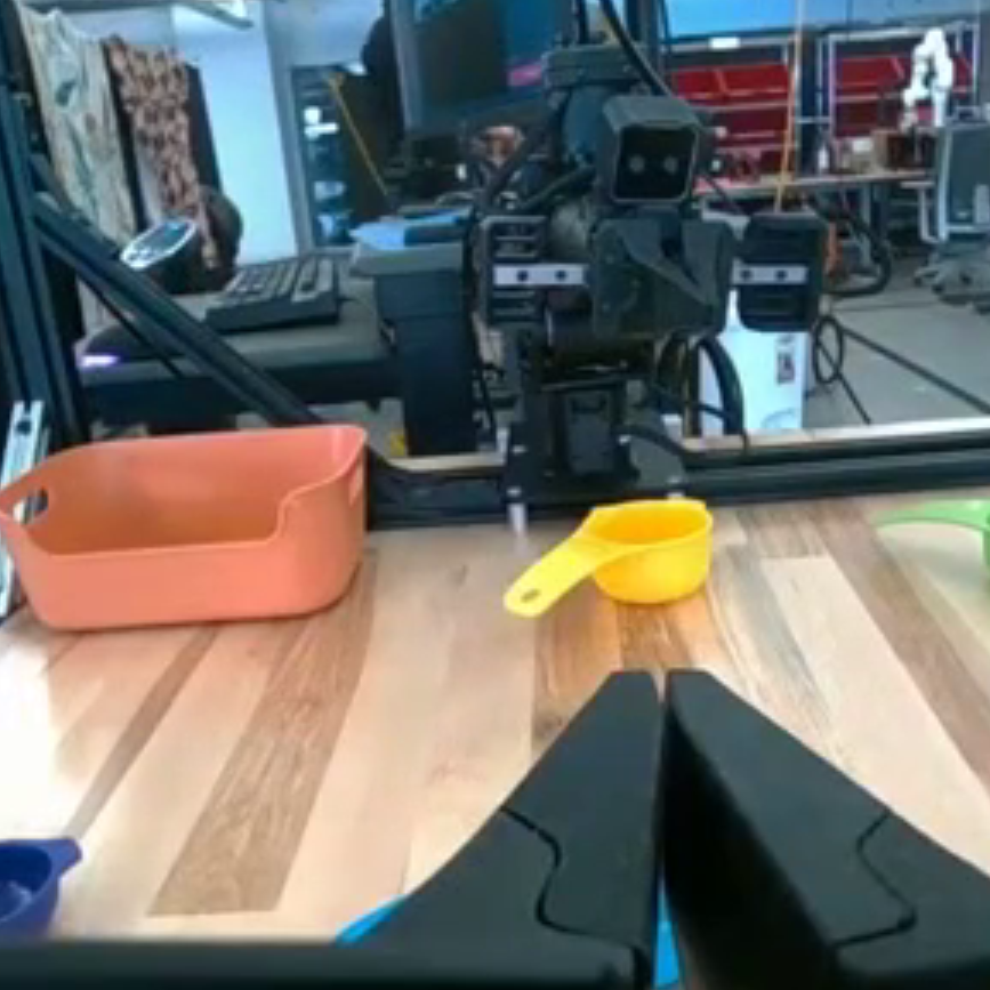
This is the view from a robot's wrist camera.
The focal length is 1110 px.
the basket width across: 0.198 metres
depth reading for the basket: 0.724 metres
